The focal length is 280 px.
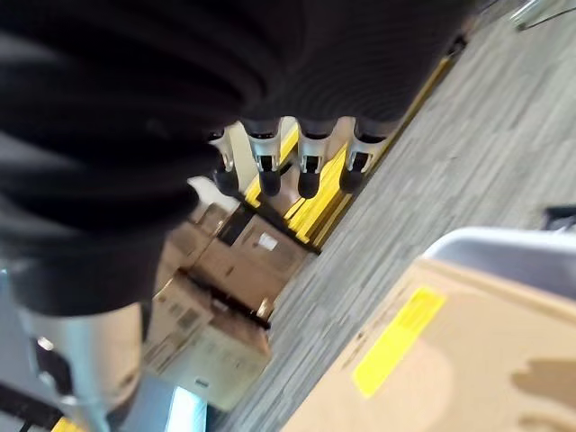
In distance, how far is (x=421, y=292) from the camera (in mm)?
313

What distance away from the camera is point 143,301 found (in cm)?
8.9

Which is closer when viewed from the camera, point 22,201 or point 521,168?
point 22,201

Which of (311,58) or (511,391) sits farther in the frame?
(511,391)

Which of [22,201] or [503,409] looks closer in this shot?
[22,201]

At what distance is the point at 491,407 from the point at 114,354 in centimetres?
24.4

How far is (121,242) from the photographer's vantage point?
6.3 cm

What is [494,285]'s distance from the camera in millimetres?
250

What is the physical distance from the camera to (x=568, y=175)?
779 millimetres

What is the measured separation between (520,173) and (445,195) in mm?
250

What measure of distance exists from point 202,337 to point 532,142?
4.690 feet

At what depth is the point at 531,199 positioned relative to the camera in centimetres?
82.6

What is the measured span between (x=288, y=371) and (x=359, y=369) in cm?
101.8

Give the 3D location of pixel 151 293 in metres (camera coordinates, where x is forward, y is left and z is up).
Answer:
(0.094, 0.041, -0.022)

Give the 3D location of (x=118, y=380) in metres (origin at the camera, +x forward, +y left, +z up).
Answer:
(0.105, 0.059, -0.057)

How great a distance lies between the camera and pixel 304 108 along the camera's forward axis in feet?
0.298

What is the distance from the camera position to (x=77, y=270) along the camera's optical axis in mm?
64

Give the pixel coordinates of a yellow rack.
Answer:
(311,202)
